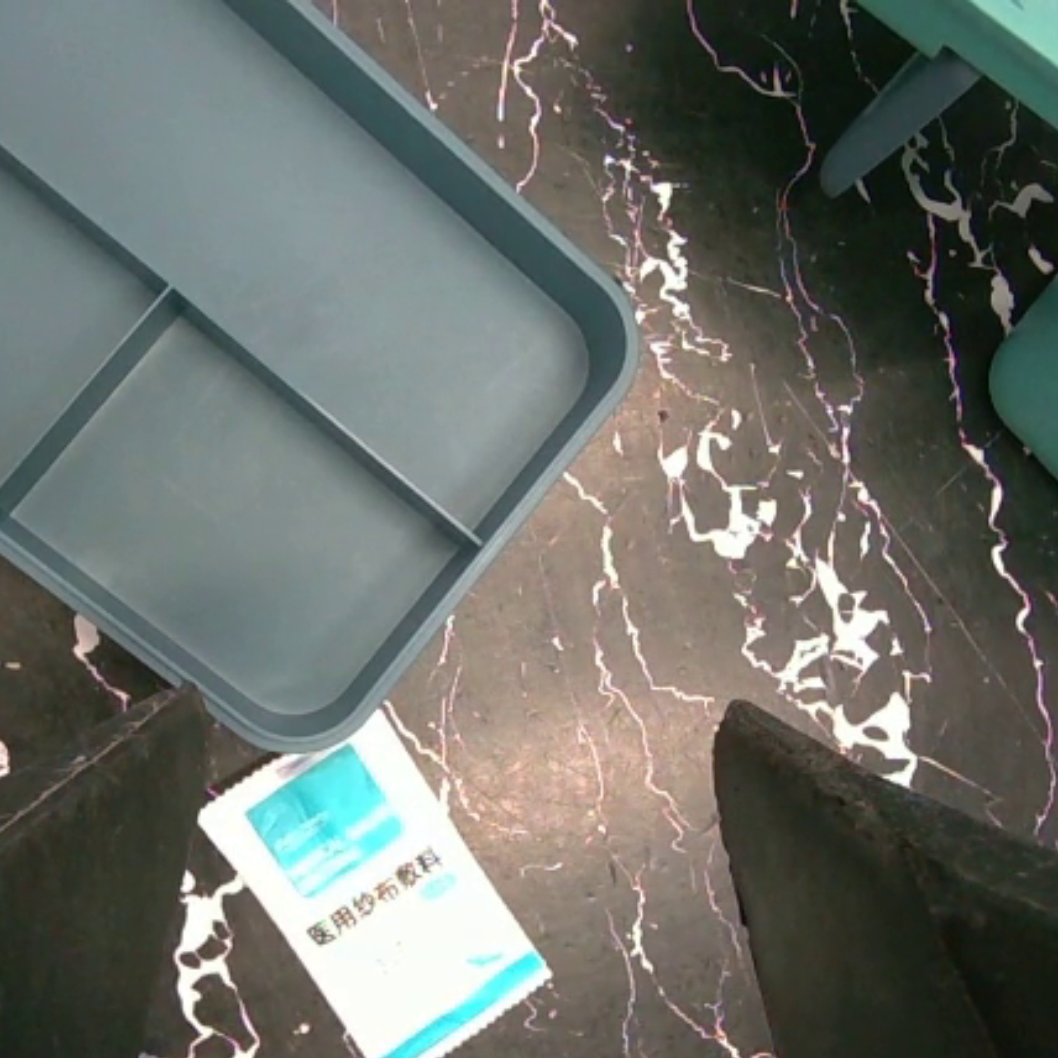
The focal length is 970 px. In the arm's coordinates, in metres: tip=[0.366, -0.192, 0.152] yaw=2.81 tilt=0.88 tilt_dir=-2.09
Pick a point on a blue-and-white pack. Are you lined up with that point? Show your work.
Blue-and-white pack: pixel (344, 841)
Where the gripper would land if it went straight down: (370, 664)
Gap right in the image ≈ -0.006 m
Gap up in the image ≈ -0.053 m
Image right, in the arm's axes = (cos(yaw), sin(yaw)) = (cos(2.81), sin(2.81)) = (-0.946, 0.326)
Image up, in the arm's axes = (-sin(yaw), cos(yaw)) = (-0.326, -0.946)
Move = gap right × image right + gap up × image up = -0.006 × (-0.946, 0.326) + (-0.053) × (-0.326, -0.946) = (0.023, 0.048) m
Goal = tip + move = (0.366, -0.192) + (0.023, 0.048) = (0.389, -0.144) m
Length of the move = √(0.023² + 0.048²) = 0.053 m
Lined up (within 0.02 m)? 0.053 ≥ 0.02, so no
